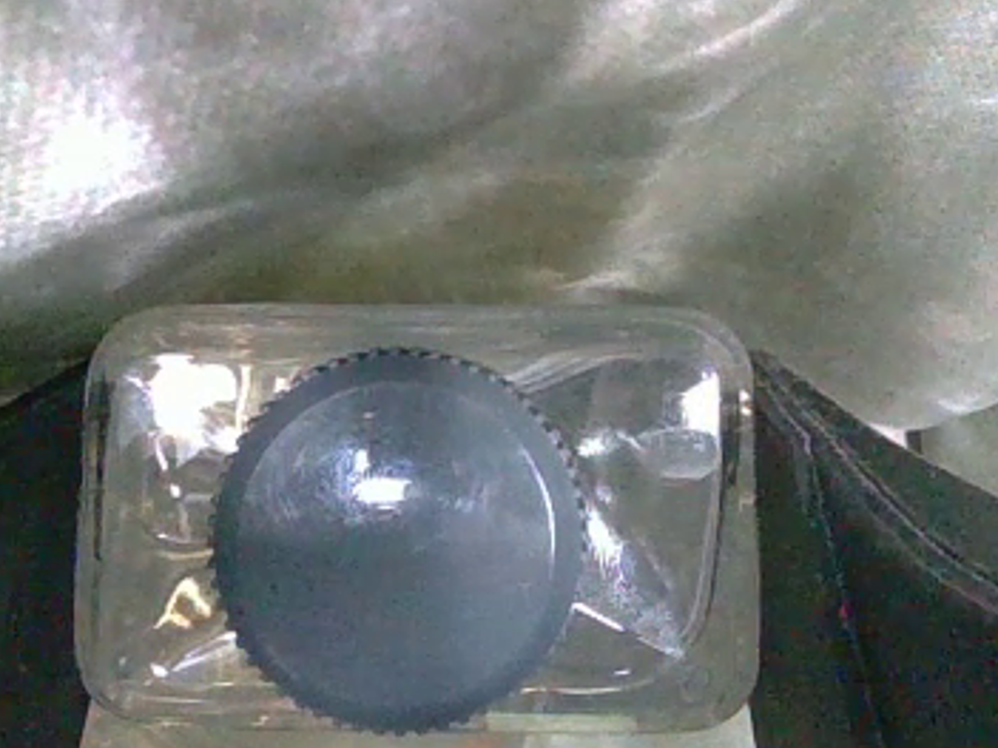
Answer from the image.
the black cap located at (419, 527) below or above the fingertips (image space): Below.
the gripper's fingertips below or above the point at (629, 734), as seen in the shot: Above.
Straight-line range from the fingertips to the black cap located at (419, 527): 56mm.
